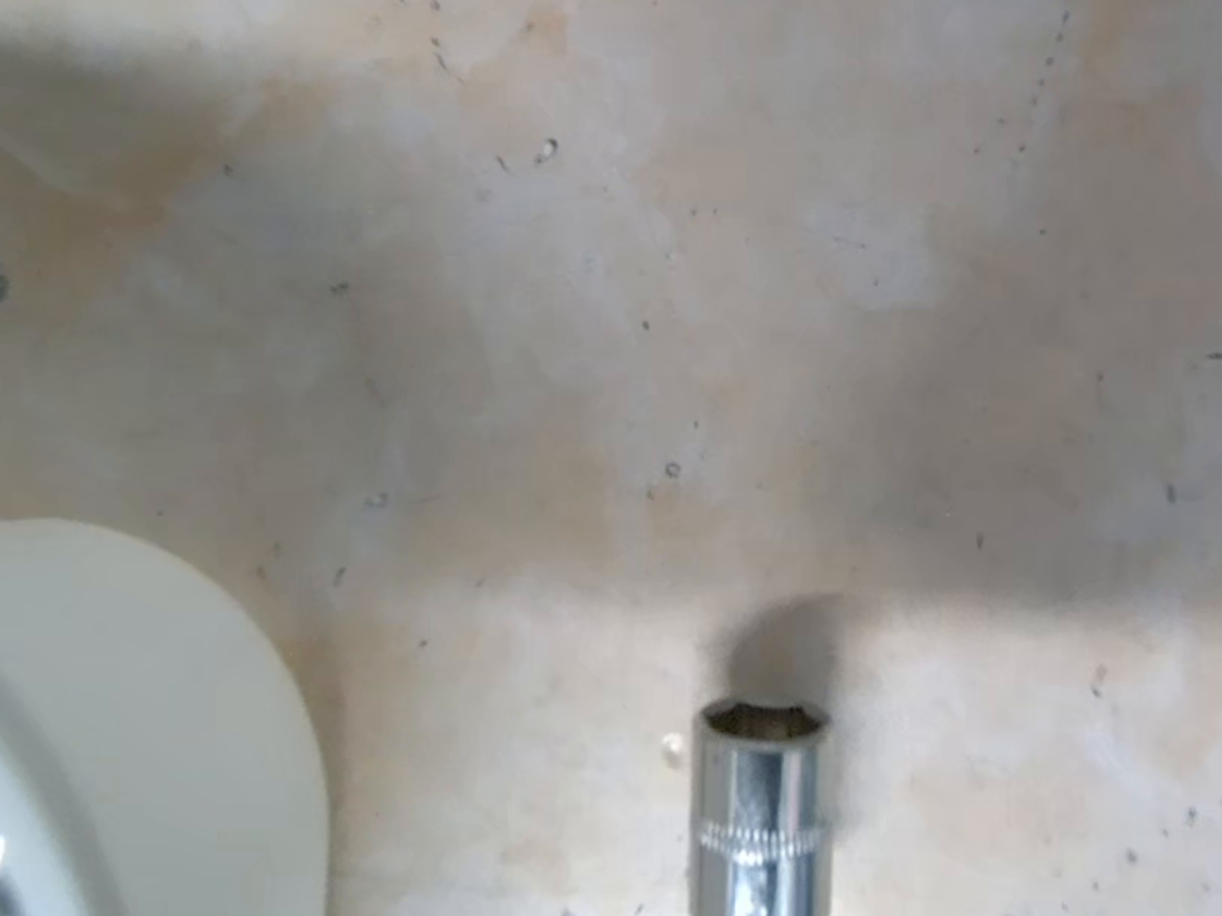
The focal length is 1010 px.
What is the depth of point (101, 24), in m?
0.150
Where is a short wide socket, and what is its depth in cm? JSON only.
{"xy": [754, 748], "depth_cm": 13.0}
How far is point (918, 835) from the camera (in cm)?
14.8
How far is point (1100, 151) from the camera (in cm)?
14.5
